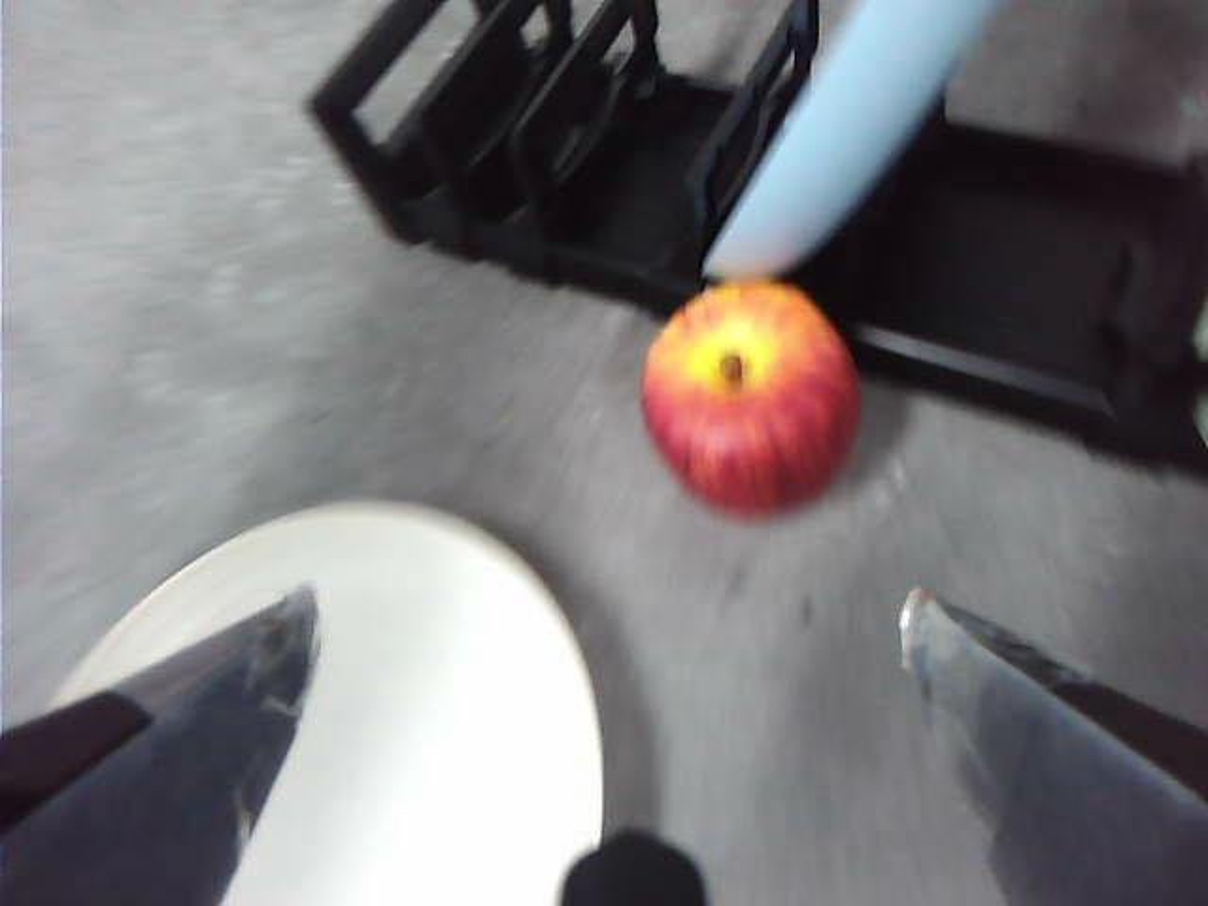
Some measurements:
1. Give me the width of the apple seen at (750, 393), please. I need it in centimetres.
~6.4 centimetres.
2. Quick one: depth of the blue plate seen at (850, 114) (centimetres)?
~19.0 centimetres.
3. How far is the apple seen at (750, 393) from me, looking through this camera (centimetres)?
~24.9 centimetres.
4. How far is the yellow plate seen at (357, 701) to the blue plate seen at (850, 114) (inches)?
~9.5 inches.
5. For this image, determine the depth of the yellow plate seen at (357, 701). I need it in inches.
~11.7 inches.
